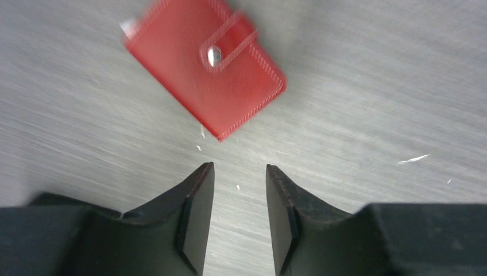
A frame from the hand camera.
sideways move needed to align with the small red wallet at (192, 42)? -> Should be 33 mm left.
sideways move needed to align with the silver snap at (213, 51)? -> Should be 18 mm left.
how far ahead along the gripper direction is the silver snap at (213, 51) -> 81 mm forward.
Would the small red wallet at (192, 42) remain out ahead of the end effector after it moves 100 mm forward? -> no
